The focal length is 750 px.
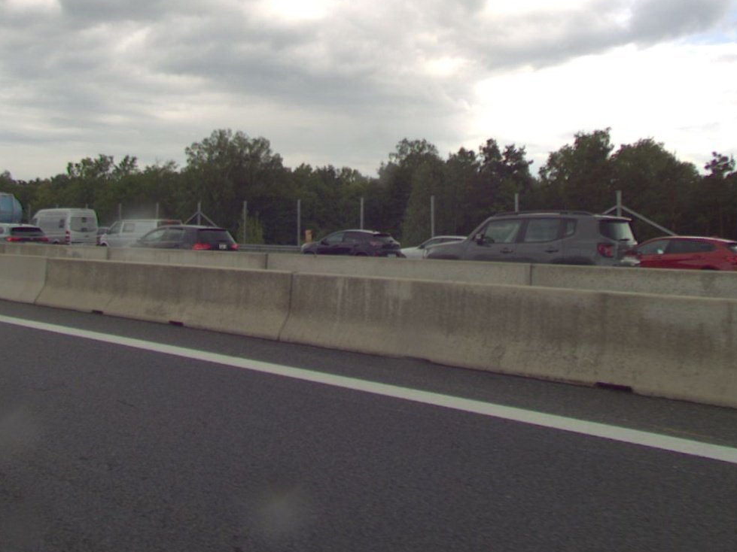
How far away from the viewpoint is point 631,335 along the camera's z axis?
6.49 meters

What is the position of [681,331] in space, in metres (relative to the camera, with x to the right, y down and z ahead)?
(2.52, 0.42, 6.23)

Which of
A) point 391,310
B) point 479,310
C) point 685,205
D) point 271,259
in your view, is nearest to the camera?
point 479,310

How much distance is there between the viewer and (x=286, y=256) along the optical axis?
50.0ft

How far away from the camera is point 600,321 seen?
6.65 metres

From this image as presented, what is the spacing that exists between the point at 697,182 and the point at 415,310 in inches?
2512

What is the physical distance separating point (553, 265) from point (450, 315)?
4.43 meters

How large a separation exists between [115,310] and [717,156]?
60.8m

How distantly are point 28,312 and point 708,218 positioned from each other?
205ft

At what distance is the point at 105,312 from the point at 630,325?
25.4 feet

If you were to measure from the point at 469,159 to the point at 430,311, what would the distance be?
68680 mm

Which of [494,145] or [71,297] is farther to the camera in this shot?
[494,145]

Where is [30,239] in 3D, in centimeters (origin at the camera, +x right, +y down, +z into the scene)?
(-1224, -127, 2669)

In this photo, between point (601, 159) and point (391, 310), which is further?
point (601, 159)

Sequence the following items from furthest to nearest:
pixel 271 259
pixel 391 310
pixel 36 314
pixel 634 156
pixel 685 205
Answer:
pixel 634 156 → pixel 685 205 → pixel 271 259 → pixel 36 314 → pixel 391 310

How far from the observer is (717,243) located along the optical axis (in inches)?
764

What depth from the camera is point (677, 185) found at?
62196mm

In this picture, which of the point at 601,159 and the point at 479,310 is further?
the point at 601,159

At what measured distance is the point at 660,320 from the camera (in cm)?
629

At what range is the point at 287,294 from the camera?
9.01 m

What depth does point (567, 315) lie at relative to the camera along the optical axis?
6.77 meters

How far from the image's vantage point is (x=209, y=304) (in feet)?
32.5

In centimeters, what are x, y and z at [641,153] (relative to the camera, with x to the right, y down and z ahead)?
(2708, -1190, 7503)
